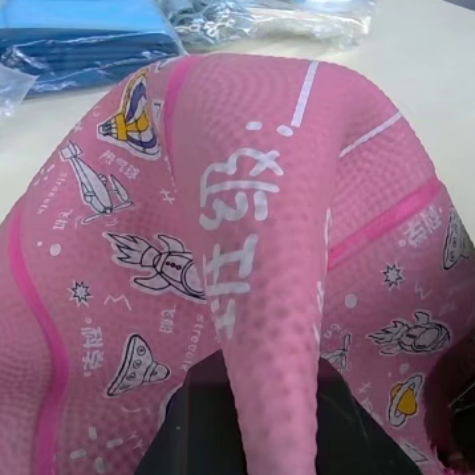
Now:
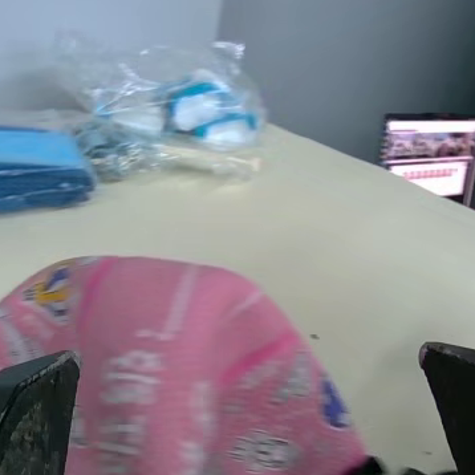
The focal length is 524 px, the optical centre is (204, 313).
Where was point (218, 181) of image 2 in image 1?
[321, 47]
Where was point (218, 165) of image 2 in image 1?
[321, 26]
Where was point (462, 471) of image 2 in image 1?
on the gripper
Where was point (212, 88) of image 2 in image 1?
out of view
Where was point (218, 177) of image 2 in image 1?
[321, 42]
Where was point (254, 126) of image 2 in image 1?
out of view
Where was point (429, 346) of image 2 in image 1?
on the gripper
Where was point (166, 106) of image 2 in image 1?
out of view
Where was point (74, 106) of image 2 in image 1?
out of view
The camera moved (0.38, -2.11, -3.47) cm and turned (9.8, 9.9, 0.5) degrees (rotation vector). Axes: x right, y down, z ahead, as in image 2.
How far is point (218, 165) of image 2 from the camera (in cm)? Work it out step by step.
Match in image 1: (321, 26)
Lens distortion: too large to triangulate
Estimated depth ≈ 60.0 cm
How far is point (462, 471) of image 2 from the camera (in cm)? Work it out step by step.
Match in image 1: it moves with the camera, so can't triangulate
Estimated depth ≈ 9.0 cm
